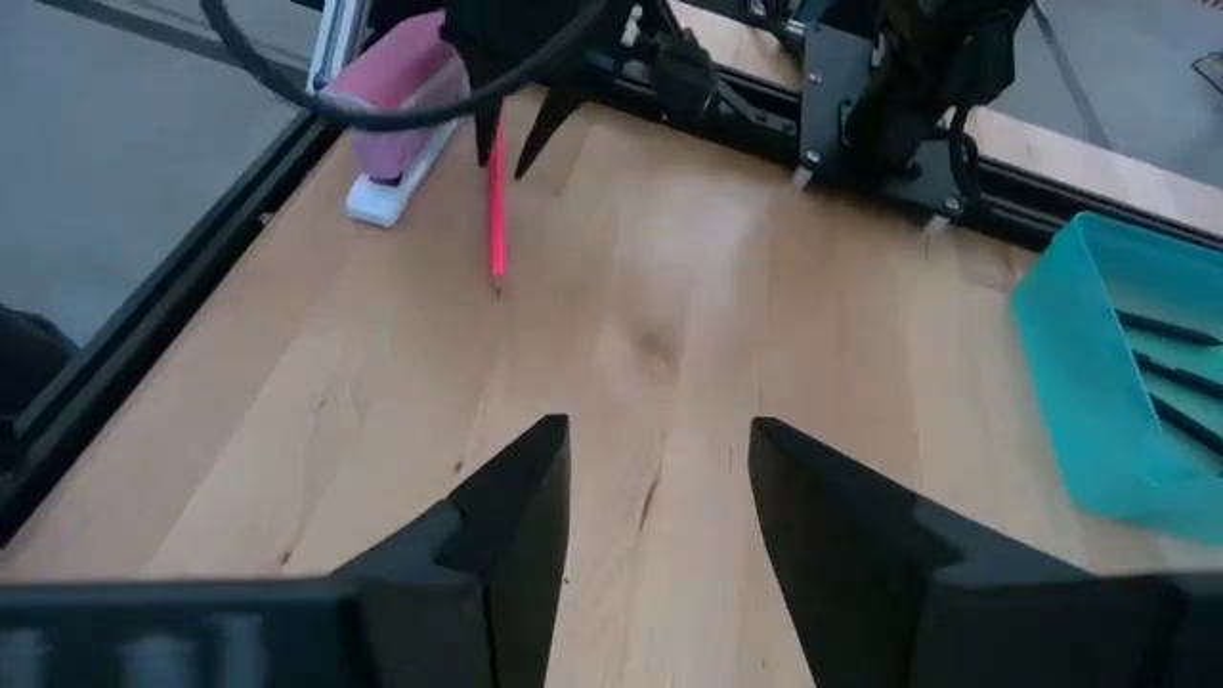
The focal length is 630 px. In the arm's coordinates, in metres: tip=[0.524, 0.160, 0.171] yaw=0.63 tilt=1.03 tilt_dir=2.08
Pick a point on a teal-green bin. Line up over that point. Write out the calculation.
Teal-green bin: at (1139, 474)
Spot straight below the gripper: (547, 659)
Gap right in the image ≈ 0.288 m
Gap up in the image ≈ 0.087 m
Image right, in the arm's axes = (cos(yaw), sin(yaw)) = (cos(0.63), sin(0.63)) = (0.808, 0.589)
Image up, in the arm's axes = (-sin(yaw), cos(yaw)) = (-0.589, 0.808)
Move = gap right × image right + gap up × image up = 0.288 × (0.808, 0.589) + 0.087 × (-0.589, 0.808) = (0.181, 0.240) m
New position = tip + move = (0.524, 0.160) + (0.181, 0.240) = (0.705, 0.400) m
Distance to move = √(0.181² + 0.240²) = 0.301 m
Lined up already (within 0.02 m)? 0.301 ≥ 0.02, so no
